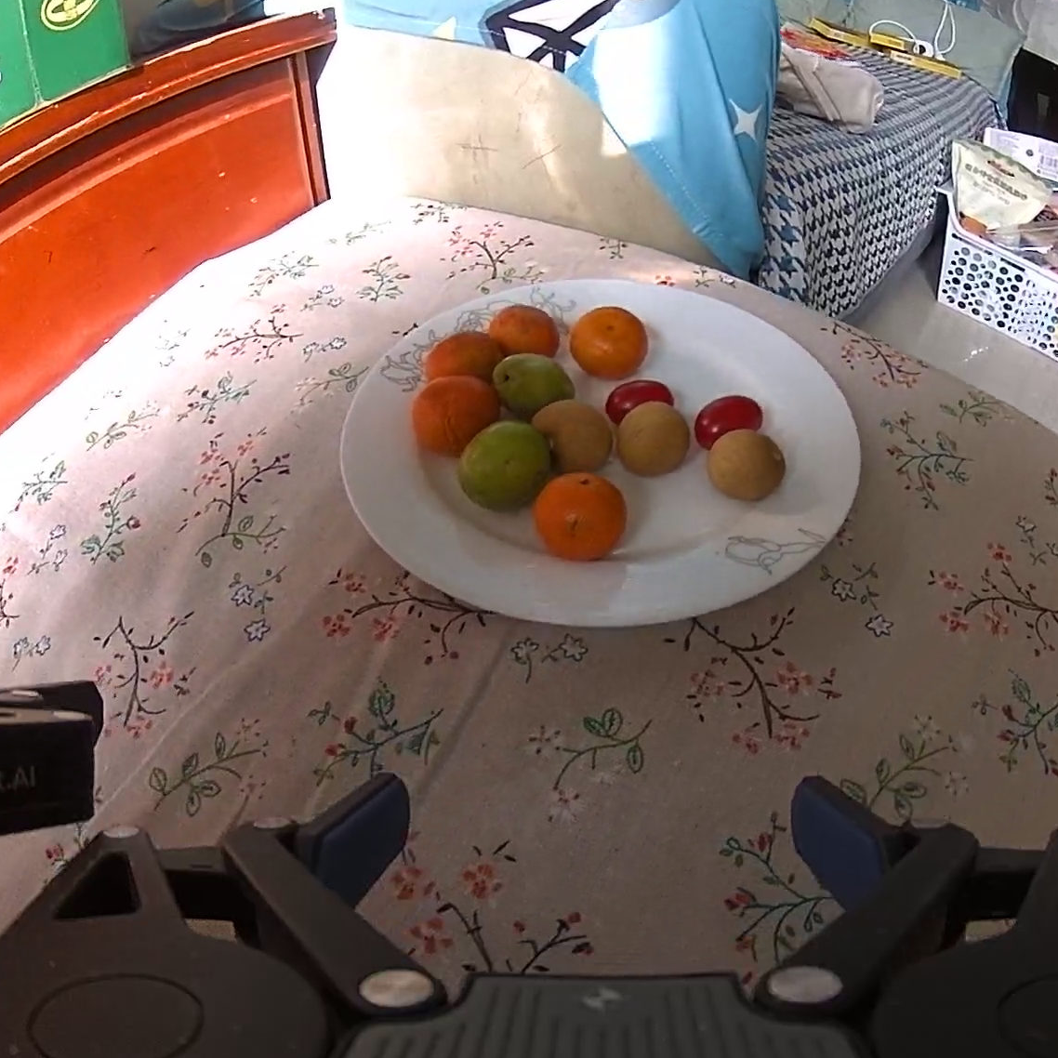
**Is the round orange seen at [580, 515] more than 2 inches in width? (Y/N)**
N.

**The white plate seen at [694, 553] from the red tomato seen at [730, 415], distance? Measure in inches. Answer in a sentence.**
It's about 2.4 inches.

